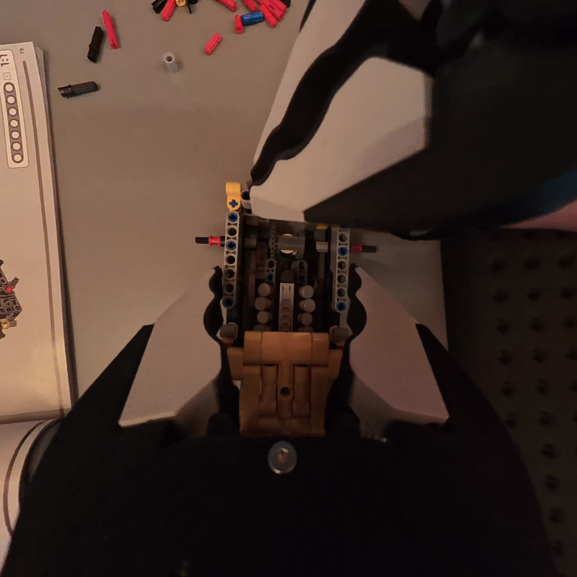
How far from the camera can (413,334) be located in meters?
0.09

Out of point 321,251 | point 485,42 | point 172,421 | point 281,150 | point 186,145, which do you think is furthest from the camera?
point 186,145

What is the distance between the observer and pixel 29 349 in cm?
16.4

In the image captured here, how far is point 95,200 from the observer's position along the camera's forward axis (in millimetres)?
172

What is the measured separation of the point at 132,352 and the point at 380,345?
0.265 ft

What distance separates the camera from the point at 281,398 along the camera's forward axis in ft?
0.36

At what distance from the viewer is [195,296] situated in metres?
0.10

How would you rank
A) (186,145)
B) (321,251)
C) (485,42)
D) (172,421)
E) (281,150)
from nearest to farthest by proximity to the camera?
1. (485,42)
2. (172,421)
3. (281,150)
4. (321,251)
5. (186,145)

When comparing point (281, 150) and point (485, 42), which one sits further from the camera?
point (281, 150)

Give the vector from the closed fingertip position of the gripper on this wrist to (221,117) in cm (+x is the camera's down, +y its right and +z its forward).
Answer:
(-11.2, -5.0, 2.6)

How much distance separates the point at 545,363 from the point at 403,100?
0.21 m

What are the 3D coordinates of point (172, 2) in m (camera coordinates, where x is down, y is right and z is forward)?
(-0.206, -0.084, 0.174)

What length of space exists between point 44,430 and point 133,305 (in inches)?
3.41

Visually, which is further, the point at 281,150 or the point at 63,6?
the point at 63,6

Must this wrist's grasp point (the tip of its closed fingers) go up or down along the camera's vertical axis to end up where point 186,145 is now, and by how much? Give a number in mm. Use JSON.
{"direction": "up", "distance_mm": 90}

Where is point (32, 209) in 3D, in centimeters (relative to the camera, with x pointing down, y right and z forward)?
(-5.5, -17.8, 16.8)

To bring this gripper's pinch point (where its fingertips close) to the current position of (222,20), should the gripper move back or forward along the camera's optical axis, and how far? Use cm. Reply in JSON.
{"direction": "forward", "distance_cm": 2.8}

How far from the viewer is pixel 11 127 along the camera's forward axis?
0.551 ft

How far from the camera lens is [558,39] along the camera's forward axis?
2.8 centimetres

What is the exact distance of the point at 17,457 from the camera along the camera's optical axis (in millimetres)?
133

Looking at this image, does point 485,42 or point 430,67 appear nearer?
point 485,42

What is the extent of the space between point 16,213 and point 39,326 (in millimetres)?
80

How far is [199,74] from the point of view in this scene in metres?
0.18

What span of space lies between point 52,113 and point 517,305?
0.35 m

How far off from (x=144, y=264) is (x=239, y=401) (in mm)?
122

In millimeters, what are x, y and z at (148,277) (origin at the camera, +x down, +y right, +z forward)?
(-8, -100, 173)

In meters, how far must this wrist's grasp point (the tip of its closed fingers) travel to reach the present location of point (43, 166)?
0.19
